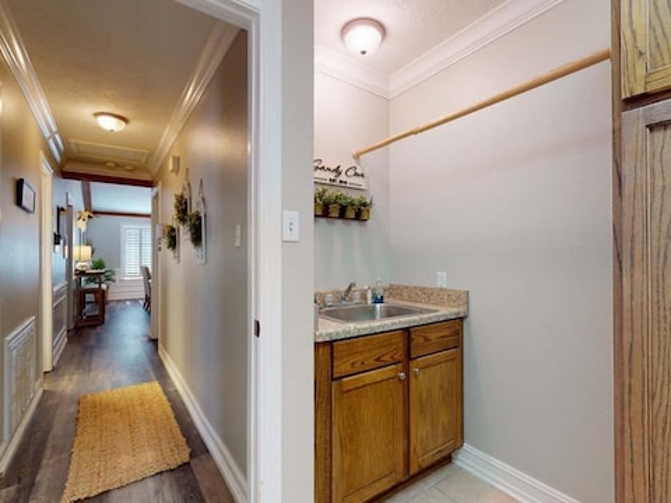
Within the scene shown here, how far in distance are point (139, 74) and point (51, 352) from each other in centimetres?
308

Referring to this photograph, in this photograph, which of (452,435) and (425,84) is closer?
(452,435)

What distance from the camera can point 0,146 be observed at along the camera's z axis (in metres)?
2.04

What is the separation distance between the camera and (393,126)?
258 centimetres

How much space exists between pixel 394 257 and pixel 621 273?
1739 millimetres

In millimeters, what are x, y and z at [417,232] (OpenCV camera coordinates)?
(555, -127, 2367)

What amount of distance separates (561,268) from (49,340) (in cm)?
453

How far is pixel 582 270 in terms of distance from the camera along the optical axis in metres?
1.55

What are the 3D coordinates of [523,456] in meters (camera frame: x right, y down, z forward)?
(0.95, 1.03, 1.75)

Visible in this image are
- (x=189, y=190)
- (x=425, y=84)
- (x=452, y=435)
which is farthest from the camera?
(x=189, y=190)

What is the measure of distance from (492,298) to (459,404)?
2.07 ft

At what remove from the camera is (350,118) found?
95.1 inches

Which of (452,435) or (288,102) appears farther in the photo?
(452,435)

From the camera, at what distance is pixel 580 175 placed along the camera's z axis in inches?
61.3

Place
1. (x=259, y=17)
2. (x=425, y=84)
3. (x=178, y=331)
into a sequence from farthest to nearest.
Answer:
(x=178, y=331) > (x=425, y=84) > (x=259, y=17)

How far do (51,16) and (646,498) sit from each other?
9.70 feet

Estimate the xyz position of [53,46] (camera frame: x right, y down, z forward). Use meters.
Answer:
(-1.62, -1.19, 2.15)

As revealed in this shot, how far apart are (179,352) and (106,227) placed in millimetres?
8201

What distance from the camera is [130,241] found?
1016cm

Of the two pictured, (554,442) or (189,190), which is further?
(189,190)

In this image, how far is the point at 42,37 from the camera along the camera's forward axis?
80.9 inches

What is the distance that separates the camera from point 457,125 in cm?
210

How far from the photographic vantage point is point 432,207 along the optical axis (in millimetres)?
2260
